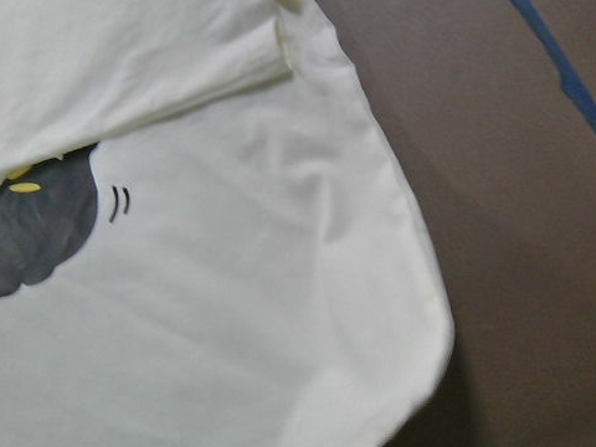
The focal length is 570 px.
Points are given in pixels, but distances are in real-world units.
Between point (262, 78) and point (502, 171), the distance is 14 centimetres.
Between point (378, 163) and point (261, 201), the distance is 7 centimetres.
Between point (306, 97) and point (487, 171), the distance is 10 centimetres.
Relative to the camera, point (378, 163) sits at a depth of 29 centimetres.
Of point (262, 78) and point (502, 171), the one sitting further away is point (262, 78).
